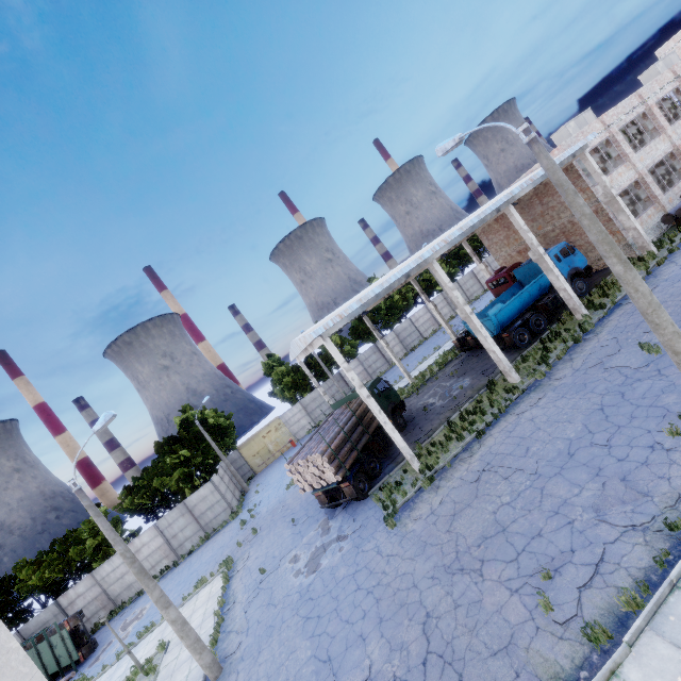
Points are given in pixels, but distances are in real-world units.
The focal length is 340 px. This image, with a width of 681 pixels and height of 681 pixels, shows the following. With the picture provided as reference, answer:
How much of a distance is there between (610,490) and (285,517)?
60.4ft

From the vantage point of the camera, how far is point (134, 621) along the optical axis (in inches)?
899

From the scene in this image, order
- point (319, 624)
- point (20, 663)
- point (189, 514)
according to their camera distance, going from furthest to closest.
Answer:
point (189, 514), point (20, 663), point (319, 624)

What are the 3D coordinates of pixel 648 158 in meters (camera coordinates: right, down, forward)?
(21.56, -12.77, 23.83)

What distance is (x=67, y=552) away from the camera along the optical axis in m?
31.0

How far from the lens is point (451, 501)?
12.7m

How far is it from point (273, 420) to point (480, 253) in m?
44.2

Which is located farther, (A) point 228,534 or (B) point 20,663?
(A) point 228,534

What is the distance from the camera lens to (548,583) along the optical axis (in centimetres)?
789

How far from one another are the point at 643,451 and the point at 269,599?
1503 cm

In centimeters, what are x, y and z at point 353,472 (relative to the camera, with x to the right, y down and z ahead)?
(67, 668, 1717)

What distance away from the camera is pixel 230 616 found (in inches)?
615

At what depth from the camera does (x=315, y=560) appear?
15.2 m

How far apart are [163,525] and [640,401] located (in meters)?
33.8

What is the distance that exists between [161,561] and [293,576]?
20287mm

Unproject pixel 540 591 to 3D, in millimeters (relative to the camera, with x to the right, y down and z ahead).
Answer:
(4353, 5468, 7430)

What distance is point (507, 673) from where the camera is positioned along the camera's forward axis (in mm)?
6891

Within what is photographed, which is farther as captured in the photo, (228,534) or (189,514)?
(189,514)

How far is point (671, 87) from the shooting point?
2531 cm

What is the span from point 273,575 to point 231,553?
7.73m

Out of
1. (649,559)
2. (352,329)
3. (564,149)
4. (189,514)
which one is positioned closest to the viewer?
(649,559)

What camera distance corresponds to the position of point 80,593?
27156mm

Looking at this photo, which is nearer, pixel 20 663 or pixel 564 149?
pixel 20 663
